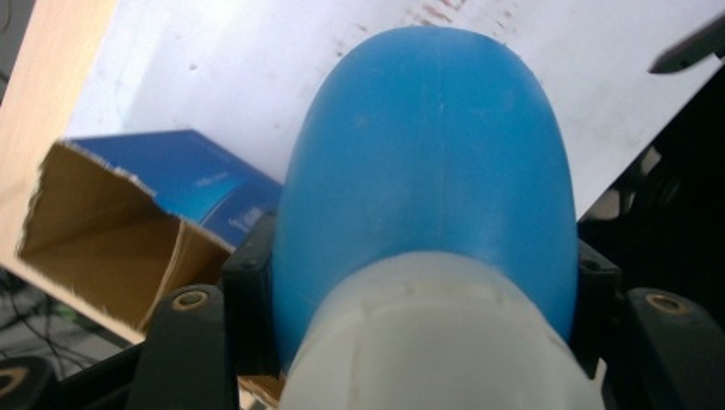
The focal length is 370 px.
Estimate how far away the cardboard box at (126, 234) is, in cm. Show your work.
Actual size ≈ 17.7 cm
Opposite edges: (85, 299), (192, 132)
Apparent size = √((192 − 85)² + (299 − 132)²) = 198 px
Depth = focal length × actual size ÷ apparent size = 370 × 17.7 ÷ 198 = 33.1 cm
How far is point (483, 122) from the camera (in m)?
0.072
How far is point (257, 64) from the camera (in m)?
0.368
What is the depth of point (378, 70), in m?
0.079
